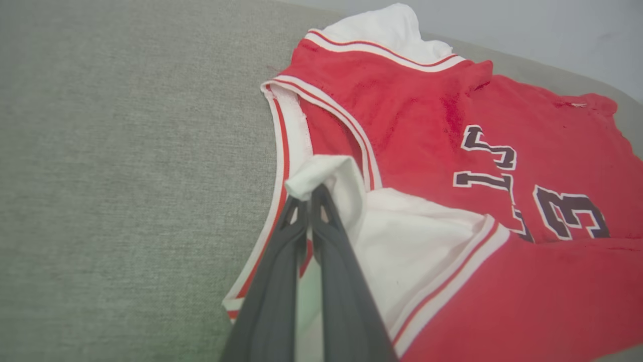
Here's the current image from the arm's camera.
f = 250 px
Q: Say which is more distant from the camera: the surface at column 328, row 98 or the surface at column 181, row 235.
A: the surface at column 328, row 98
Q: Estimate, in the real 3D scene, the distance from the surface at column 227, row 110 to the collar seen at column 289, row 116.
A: 4.2 cm
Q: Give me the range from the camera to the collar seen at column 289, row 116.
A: 17.7 cm
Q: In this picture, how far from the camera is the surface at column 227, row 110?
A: 17.0 cm
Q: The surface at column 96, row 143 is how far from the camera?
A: 14.0 cm
